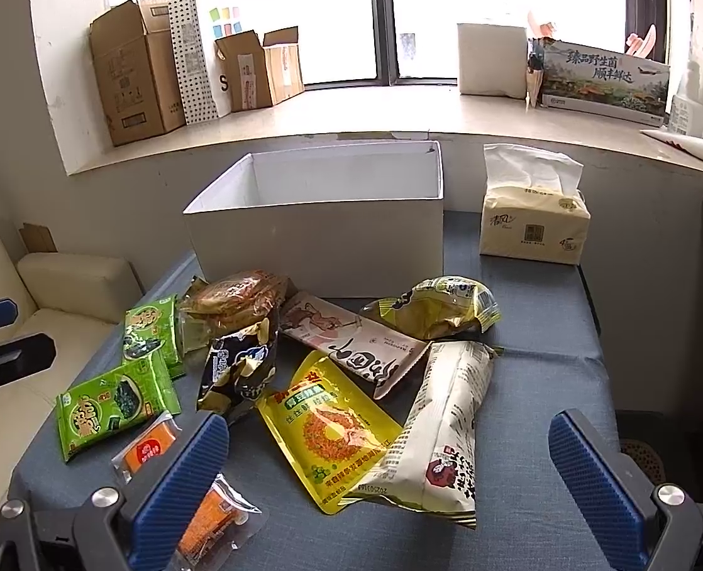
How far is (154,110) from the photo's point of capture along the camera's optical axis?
827mm

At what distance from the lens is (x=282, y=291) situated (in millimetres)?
402

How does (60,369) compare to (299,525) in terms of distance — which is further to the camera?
(60,369)

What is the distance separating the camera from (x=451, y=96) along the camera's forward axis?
783mm

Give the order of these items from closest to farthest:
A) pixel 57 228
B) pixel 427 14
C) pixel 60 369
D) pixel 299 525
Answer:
pixel 299 525, pixel 60 369, pixel 427 14, pixel 57 228

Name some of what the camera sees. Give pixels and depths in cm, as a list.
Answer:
- long white bag (449, 428): 21.5 cm
- tissue pack (534, 221): 42.4 cm
- crumpled yellow-green bag (442, 303): 33.1 cm
- pink-white packet (358, 343): 34.3 cm
- yellow pouch (329, 428): 28.4 cm

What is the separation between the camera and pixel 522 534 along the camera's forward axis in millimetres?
205

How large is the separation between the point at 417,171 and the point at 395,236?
19.6 cm

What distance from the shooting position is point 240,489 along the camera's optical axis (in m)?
0.27

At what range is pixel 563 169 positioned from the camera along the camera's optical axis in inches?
15.91

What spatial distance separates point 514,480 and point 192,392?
0.30 m

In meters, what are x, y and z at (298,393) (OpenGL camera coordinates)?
(-0.044, -0.088, -0.307)

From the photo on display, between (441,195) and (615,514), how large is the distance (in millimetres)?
328

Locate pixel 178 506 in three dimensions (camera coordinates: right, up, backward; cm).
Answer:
(-4.4, -5.4, -7.8)

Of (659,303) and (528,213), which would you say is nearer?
(528,213)

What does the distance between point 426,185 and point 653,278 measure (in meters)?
0.44

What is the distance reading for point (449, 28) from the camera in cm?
87.6

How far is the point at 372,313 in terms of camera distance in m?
0.37
